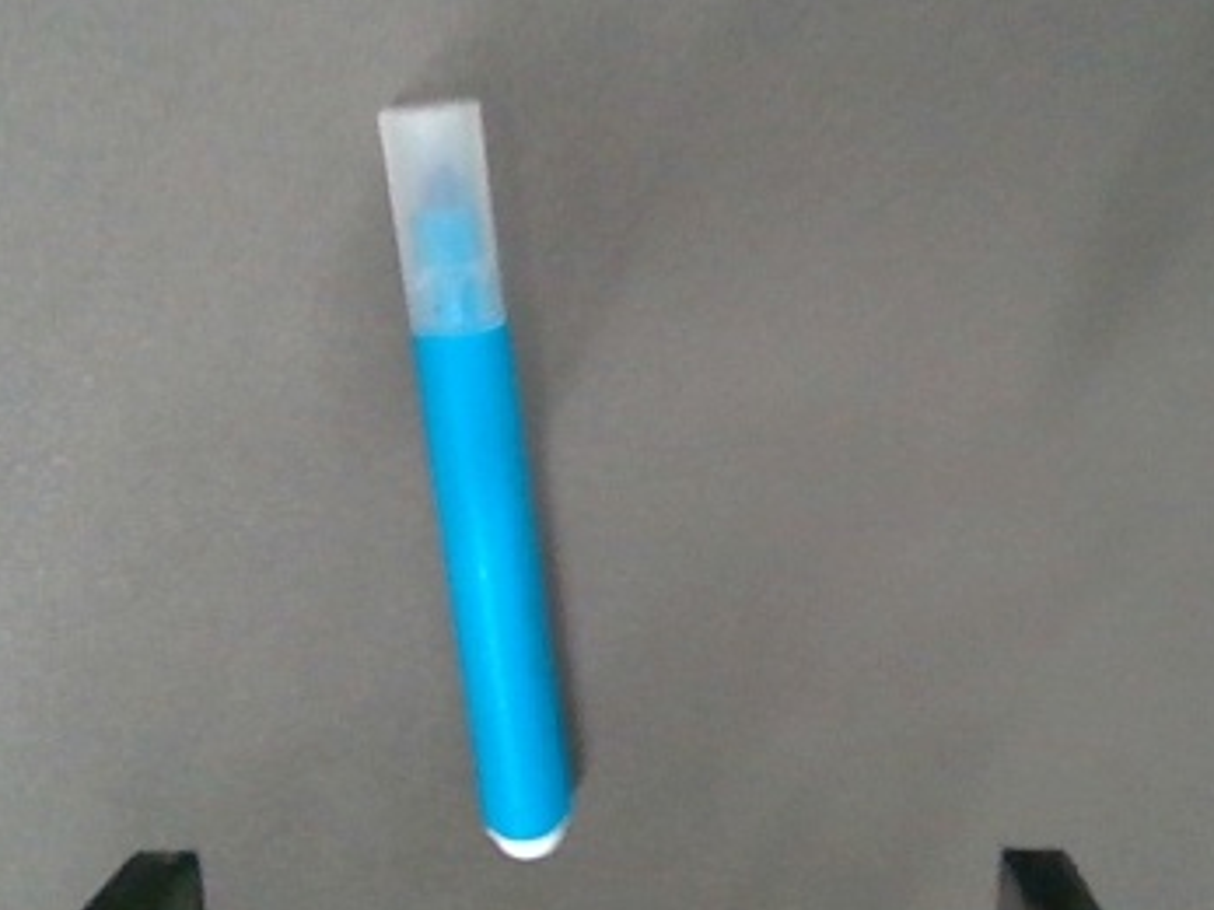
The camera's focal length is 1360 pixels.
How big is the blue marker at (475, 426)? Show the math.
Actual size ≈ 13.4 cm
Edges: (428, 107), (539, 855)
Size in the image = √((539 - 428)² + (855 - 107)²) = 756 px
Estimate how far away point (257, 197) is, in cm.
21.0
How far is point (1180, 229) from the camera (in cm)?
24.8
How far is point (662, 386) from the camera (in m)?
0.234
